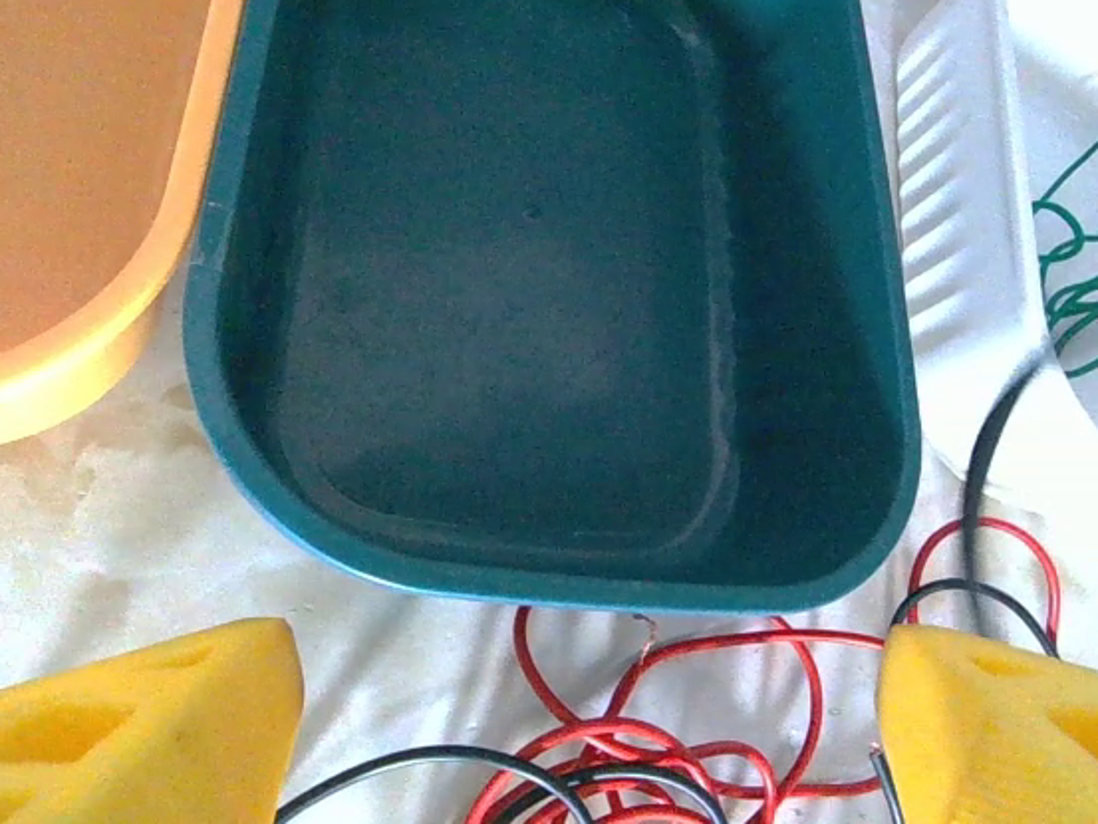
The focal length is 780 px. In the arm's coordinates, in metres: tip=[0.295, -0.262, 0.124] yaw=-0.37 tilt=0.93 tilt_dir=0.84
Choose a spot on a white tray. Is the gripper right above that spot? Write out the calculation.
White tray: pixel (973, 213)
Going straight down, the gripper lands at: (389, 681)
Error right in the picture: about 0.171 m
Error up in the picture: about 0.149 m
Picture right, in the arm's axes = (cos(yaw), sin(yaw)) = (cos(-0.37), sin(-0.37)) = (0.932, -0.362)
Picture up, in the arm's axes = (-sin(yaw), cos(yaw)) = (0.362, 0.932)
Move = error right * picture right + error up * picture up = 0.171 * (0.932, -0.362) + 0.149 * (0.362, 0.932) = (0.213, 0.077) m
New position = tip + move = (0.295, -0.262) + (0.213, 0.077) = (0.508, -0.185) m
Distance to move = sqrt(0.213^2 + 0.077^2) = 0.226 m
Lined up (within 0.02 m)? 0.226 >= 0.02, so no
